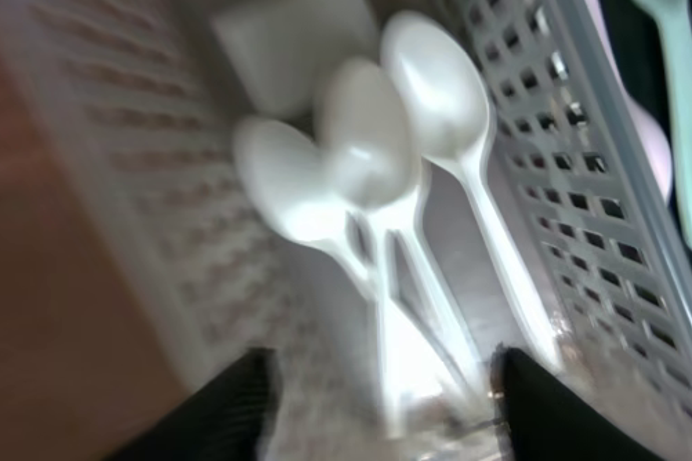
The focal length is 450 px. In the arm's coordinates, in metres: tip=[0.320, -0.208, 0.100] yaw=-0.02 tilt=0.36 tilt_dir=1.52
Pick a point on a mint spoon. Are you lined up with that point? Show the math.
Mint spoon: pixel (683, 102)
Where the gripper would land: (375, 266)
Offset right in the image ~ 0.127 m
Offset up in the image ~ 0.073 m
Image right, in the arm's axes = (cos(yaw), sin(yaw)) = (cos(-0.02), sin(-0.02)) = (1.000, -0.020)
Image up, in the arm's axes = (-sin(yaw), cos(yaw)) = (0.020, 1.000)
Move = offset right * image right + offset up * image up = 0.127 * (1.000, -0.020) + 0.073 * (0.020, 1.000) = (0.128, 0.070) m
New position = tip + move = (0.320, -0.208) + (0.128, 0.070) = (0.448, -0.138) m
Length of the move = sqrt(0.128**2 + 0.070**2) = 0.146 m
Lined up (within 0.02 m)? 0.146 >= 0.02, so no
